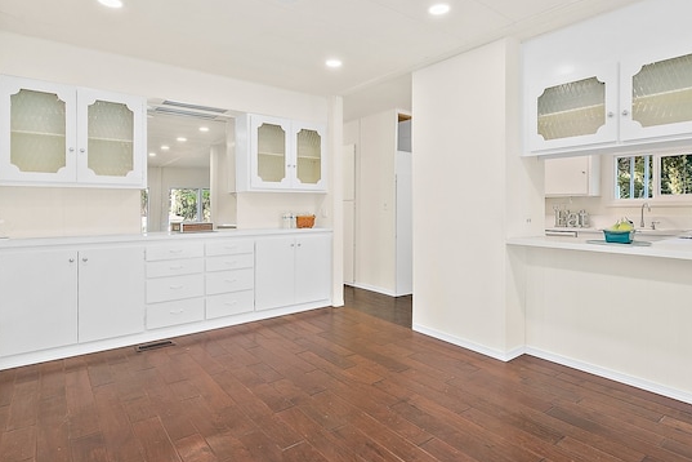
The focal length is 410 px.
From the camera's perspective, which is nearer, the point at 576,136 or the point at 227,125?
the point at 576,136

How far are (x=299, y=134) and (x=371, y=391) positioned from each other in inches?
122

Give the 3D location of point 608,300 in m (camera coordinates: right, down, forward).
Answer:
(1.85, 0.48, 2.80)

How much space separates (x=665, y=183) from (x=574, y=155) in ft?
10.6

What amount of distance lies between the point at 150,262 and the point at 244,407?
5.97 ft

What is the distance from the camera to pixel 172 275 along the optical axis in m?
3.87

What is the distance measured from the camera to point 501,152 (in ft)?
10.3

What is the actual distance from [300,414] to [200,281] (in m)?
2.06

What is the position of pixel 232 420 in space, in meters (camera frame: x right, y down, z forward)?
(-0.64, 1.08, 2.39)

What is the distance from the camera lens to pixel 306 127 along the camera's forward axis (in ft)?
15.8

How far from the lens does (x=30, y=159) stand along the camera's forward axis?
11.0 ft

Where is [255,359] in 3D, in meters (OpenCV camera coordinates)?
(-0.71, 1.02, 3.32)

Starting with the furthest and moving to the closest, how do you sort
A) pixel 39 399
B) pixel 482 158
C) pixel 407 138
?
pixel 407 138
pixel 482 158
pixel 39 399

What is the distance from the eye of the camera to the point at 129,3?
272cm

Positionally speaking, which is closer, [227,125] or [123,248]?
[123,248]

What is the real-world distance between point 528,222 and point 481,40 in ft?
4.96

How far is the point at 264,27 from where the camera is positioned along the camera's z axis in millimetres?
3058

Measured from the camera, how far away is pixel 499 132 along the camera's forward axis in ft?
10.4

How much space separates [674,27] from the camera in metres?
2.38

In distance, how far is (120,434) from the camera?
2.26 m

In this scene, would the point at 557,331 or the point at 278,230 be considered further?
the point at 278,230

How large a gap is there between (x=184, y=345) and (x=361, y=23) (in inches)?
119

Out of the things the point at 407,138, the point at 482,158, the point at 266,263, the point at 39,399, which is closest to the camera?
the point at 39,399
